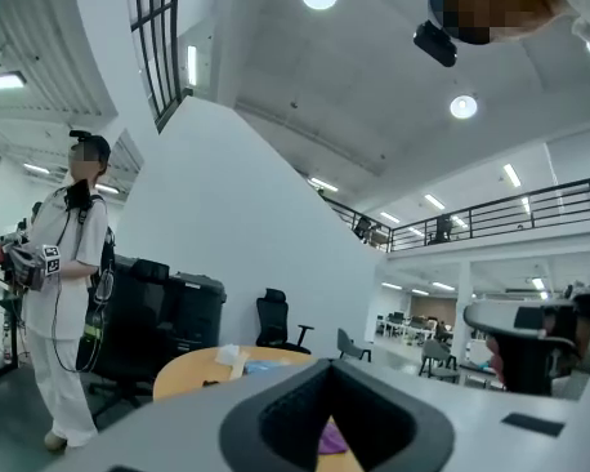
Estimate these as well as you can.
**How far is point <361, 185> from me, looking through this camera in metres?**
7.10 meters.

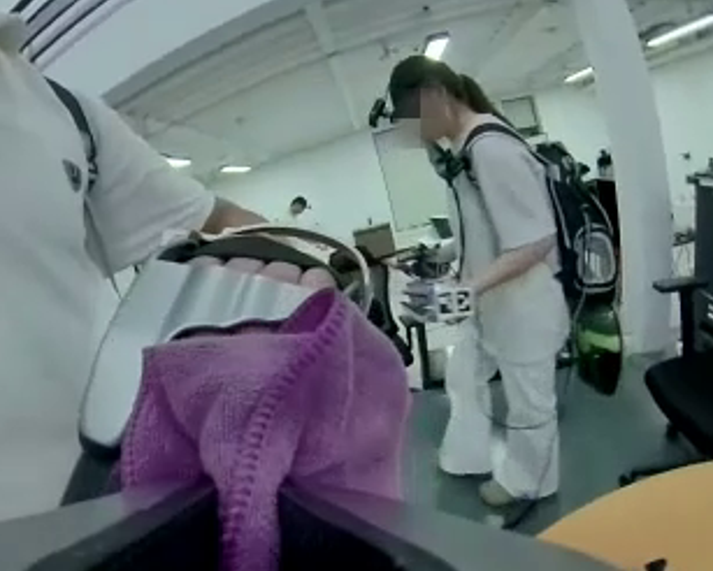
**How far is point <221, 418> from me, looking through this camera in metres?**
0.09 meters.

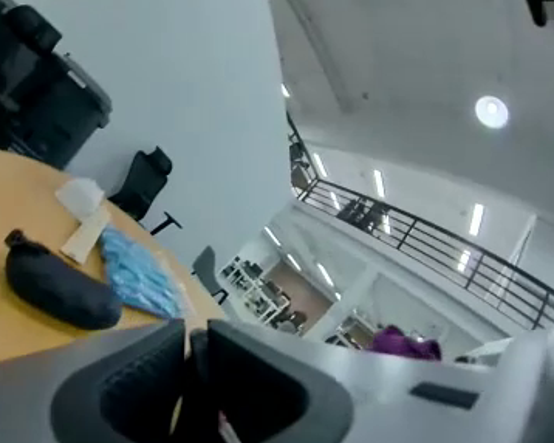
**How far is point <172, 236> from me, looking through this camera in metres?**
2.49 meters.

